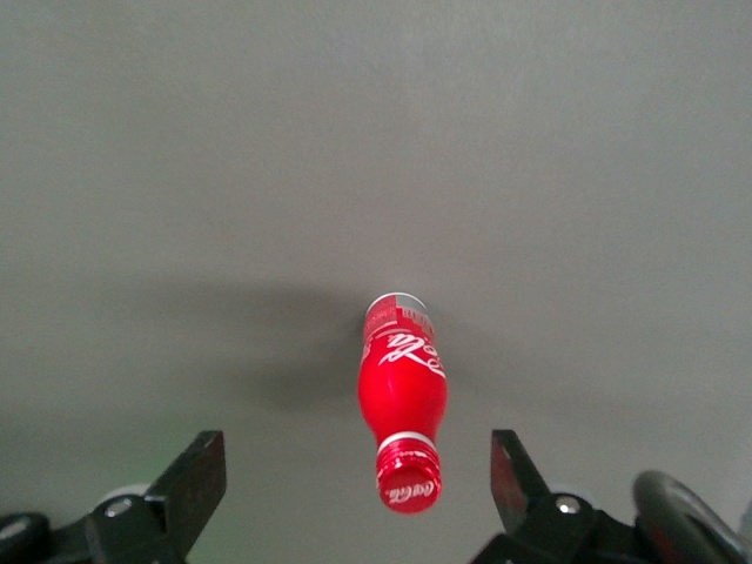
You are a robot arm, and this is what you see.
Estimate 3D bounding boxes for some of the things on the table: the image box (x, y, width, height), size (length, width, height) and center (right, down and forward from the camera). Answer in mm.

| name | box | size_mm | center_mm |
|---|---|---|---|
| red coca-cola bottle | [358, 293, 90, 220] | [43, 37, 190] | [12, 44, 267] |

